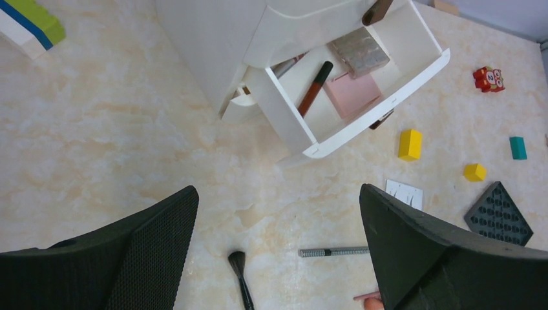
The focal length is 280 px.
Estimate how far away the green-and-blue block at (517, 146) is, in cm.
62.4
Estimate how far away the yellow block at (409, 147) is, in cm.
49.9
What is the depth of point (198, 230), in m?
0.360
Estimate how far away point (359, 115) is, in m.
0.328
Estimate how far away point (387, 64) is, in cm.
41.3
